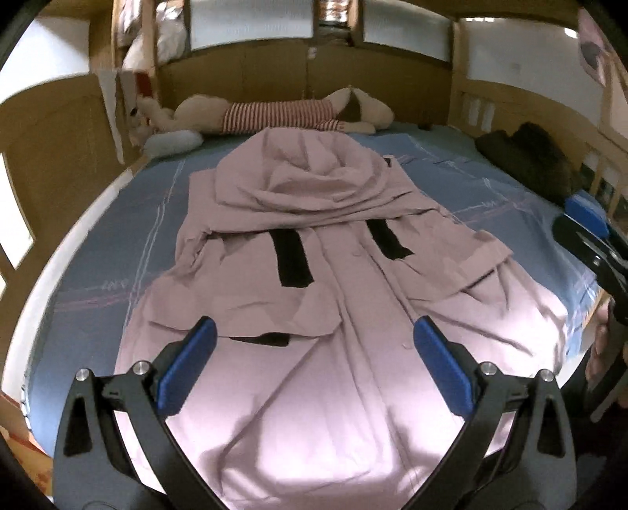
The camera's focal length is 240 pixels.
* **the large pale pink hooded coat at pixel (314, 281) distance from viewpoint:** 29.3cm
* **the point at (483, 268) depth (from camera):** 25.3cm
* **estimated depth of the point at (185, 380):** 7.3cm
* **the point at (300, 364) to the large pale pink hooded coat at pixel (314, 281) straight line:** 11.1cm
